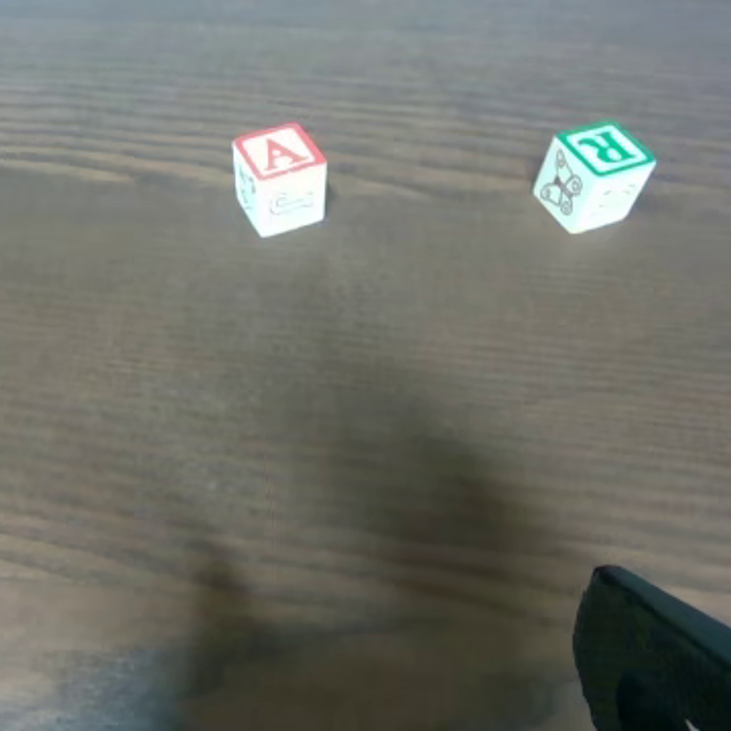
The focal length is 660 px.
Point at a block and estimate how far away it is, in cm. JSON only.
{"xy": [600, 163], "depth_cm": 25.5}
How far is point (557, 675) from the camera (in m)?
0.179
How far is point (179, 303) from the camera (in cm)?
25.7
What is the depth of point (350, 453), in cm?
21.9
